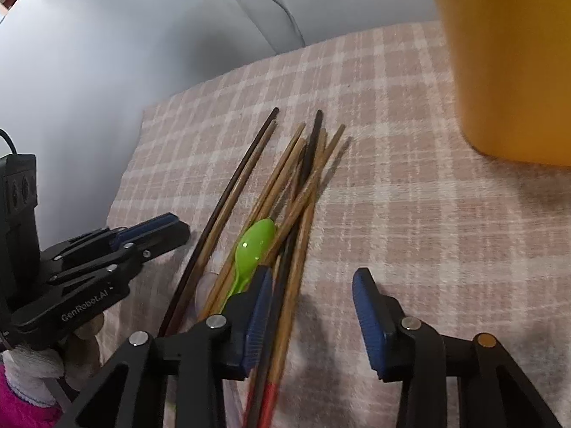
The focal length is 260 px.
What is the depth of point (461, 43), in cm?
7.8
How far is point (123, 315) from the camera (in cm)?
21.9
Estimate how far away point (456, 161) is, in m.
0.140
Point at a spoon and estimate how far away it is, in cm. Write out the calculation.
Location: (255, 240)
Edge pixels: (231, 284), (268, 217)
Span in the image = sqrt((268 - 231)^2 + (284 - 217)^2) = 77 px
Actual span: about 5.1 cm
Distance from the camera = focal length * actual span / span in the image = 260 * 5.1 / 77 = 17.2 cm
